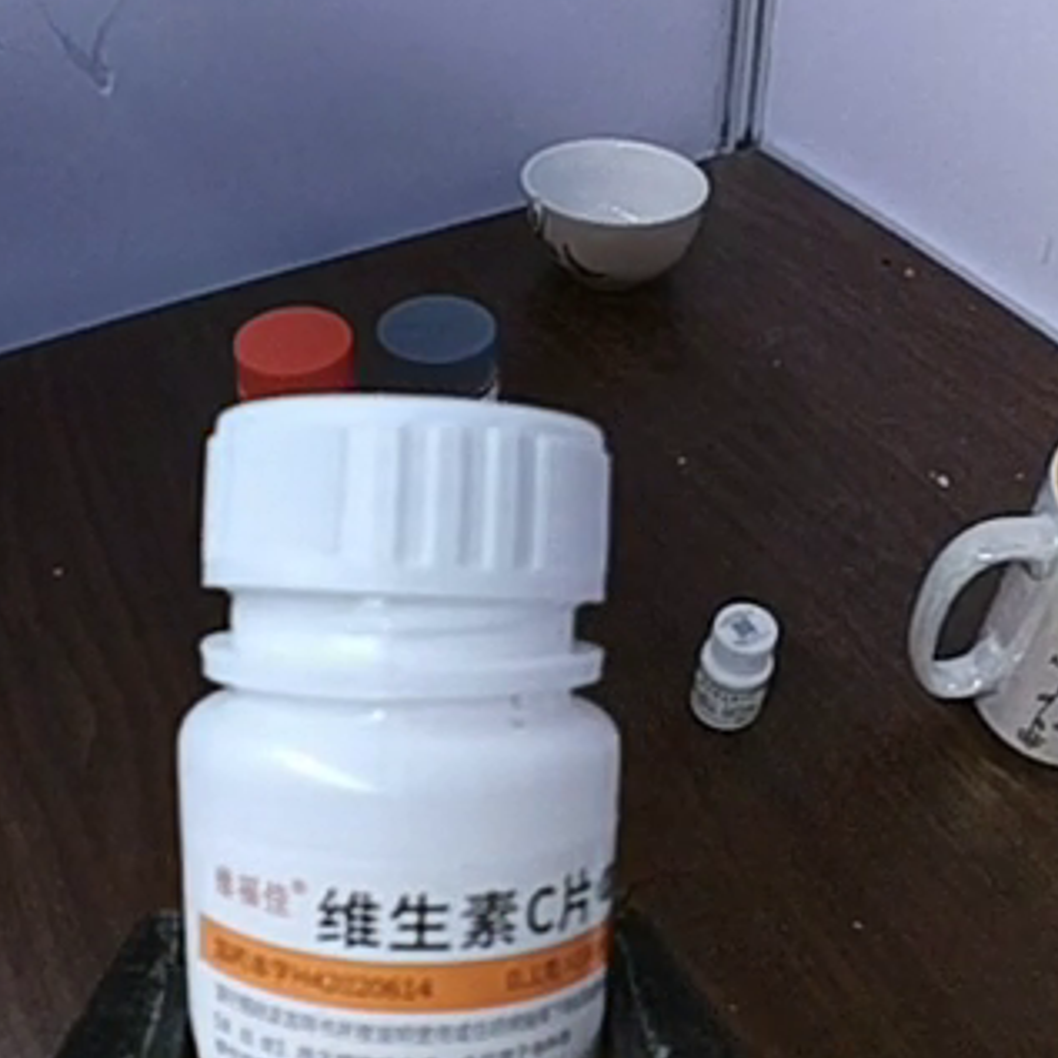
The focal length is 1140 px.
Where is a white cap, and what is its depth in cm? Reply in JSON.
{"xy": [452, 498], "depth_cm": 7.0}
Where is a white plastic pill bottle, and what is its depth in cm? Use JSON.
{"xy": [398, 772], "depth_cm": 6.7}
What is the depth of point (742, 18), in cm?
86.2
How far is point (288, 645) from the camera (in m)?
0.071
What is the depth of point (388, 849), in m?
0.066
